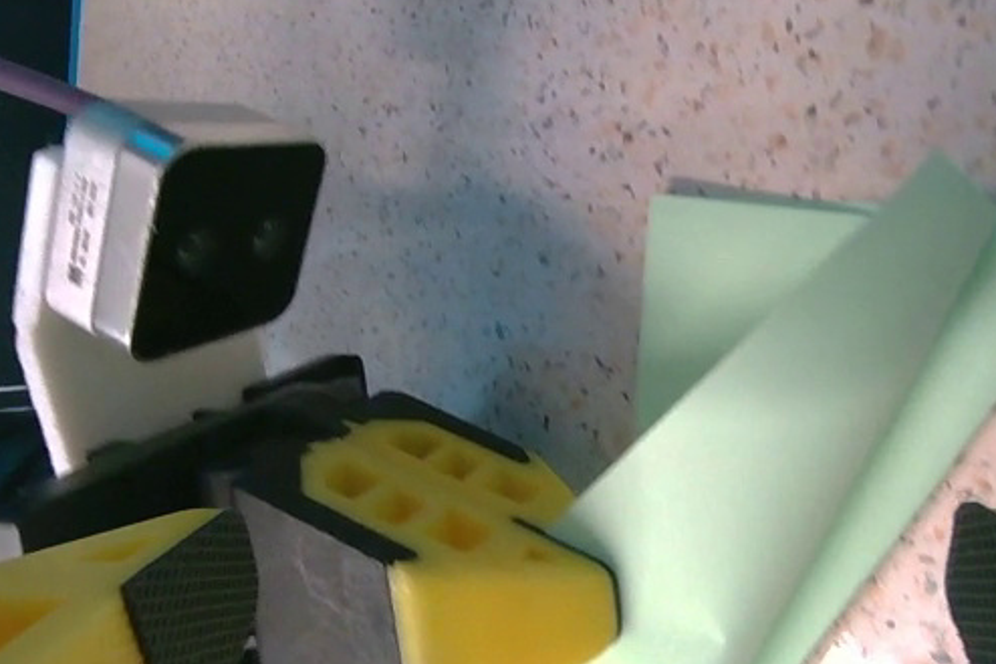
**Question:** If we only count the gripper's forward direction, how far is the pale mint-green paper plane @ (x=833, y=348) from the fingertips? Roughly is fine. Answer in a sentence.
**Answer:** The axial distance from the jaws to the pale mint-green paper plane is 37 mm.

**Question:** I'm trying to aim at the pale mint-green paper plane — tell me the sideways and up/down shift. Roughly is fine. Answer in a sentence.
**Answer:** Relative to where the gripper currently aims, the pale mint-green paper plane lies 36 mm right and 4 mm up.

